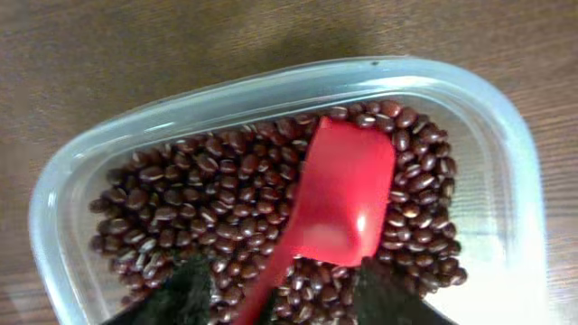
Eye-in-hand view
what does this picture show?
A red spoon-like utensil in a clear container of small dark red beans, seen from above on a wooden-looking surface.
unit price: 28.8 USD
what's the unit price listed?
28.8 USD
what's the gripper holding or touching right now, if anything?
Looks like a red scoop or spoon
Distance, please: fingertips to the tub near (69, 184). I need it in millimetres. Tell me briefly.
It measures 76 millimetres.
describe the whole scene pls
A clear plastic container with rounded corners sits on a brown wood-look surface, with a layer of small dark reddish-brown beans in it. A shiny red scoop or spoon is resting in the beans, its handle running down toward blurry dark gripper fingers at the bottom edge.
